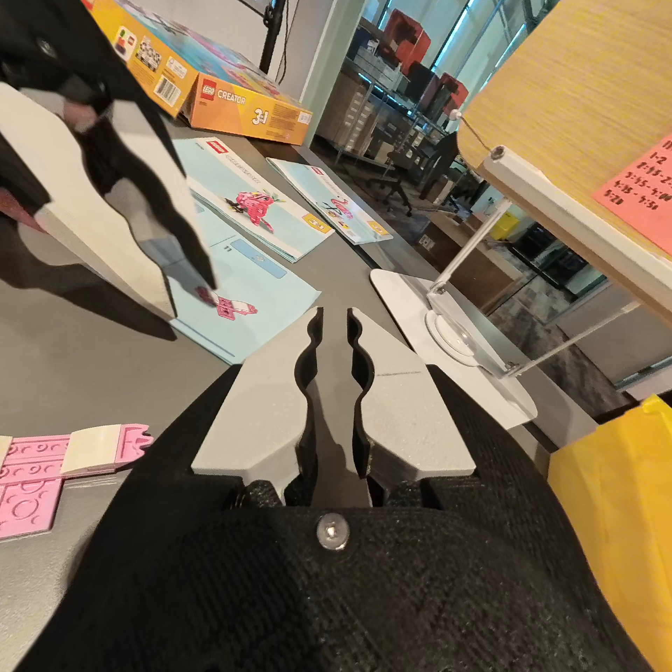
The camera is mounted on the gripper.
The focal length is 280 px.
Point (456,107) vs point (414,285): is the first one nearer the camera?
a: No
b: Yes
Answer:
a
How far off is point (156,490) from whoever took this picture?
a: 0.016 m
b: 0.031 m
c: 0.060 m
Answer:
c
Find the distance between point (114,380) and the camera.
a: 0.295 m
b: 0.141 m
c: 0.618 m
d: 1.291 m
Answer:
b
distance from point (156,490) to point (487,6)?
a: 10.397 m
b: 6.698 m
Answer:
b
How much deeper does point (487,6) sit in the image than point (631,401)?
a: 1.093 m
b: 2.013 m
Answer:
a
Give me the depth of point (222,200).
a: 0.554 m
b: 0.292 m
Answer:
b
